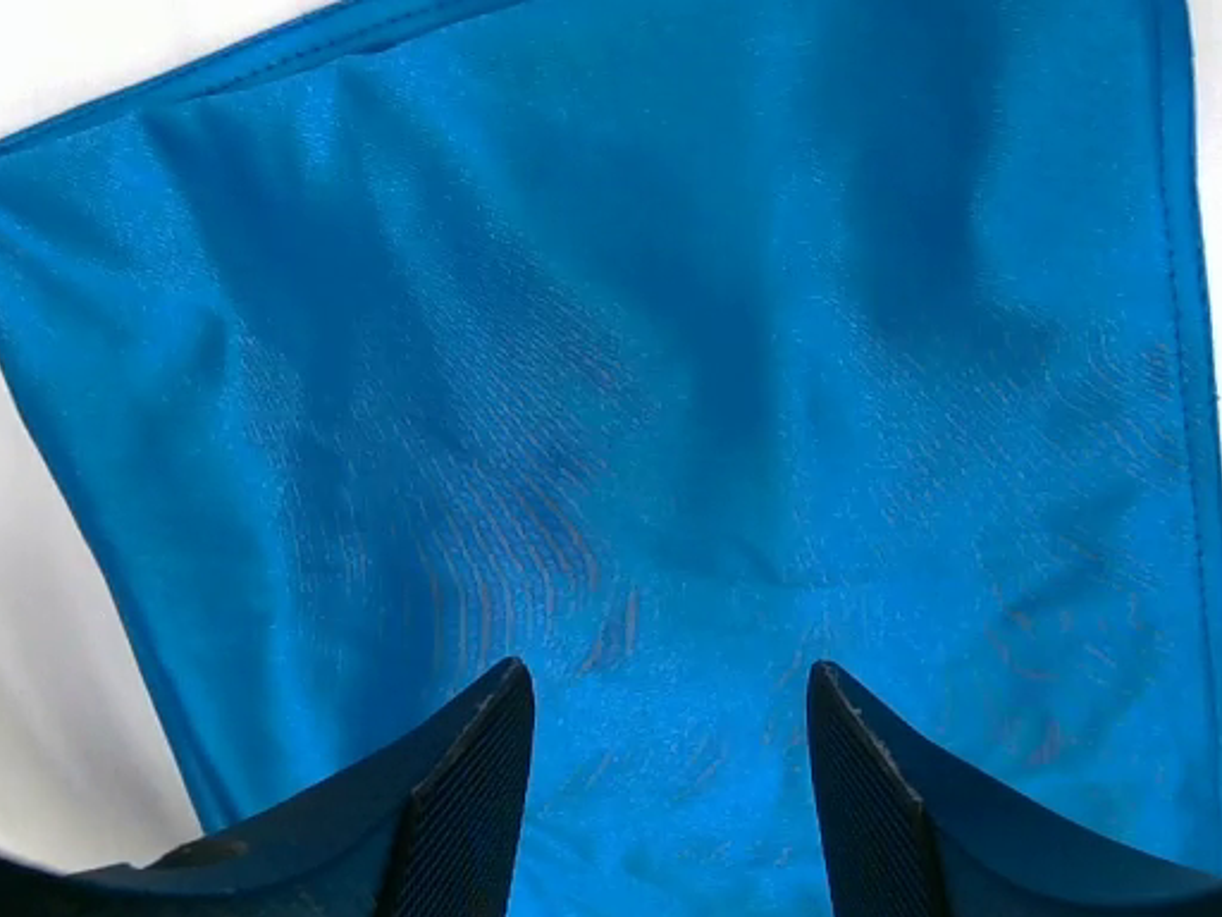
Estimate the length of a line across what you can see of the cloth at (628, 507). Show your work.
Real size: about 26.0 cm
Endpoints: (95, 548), (1218, 463)
Apparent size = sqrt((1218 - 95)^2 + (548 - 463)^2) = 1126 px
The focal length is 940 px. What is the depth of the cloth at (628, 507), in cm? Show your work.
Depth = focal length * real size / apparent size = 940 * 26.0 / 1126 = 21.7 cm
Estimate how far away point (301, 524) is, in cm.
22.2
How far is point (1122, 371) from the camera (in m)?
0.183
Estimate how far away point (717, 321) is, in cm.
19.2
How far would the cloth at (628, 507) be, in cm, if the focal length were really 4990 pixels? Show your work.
Depth = focal length * real size / apparent size = 4990 * 26.0 / 1126 = 115.2 cm
